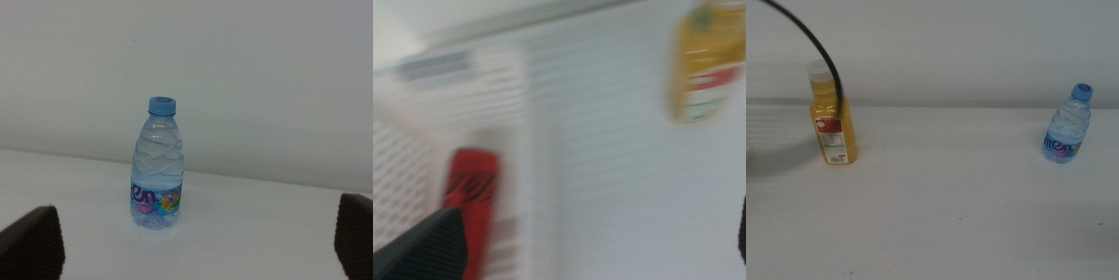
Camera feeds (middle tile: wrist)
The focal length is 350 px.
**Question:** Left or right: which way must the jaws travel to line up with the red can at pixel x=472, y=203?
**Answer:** Left

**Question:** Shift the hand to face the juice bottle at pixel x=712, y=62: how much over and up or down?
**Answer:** Right 10.0 centimeters and up 2.2 centimeters

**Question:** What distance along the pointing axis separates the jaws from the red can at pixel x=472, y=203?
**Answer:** 22.4 centimeters

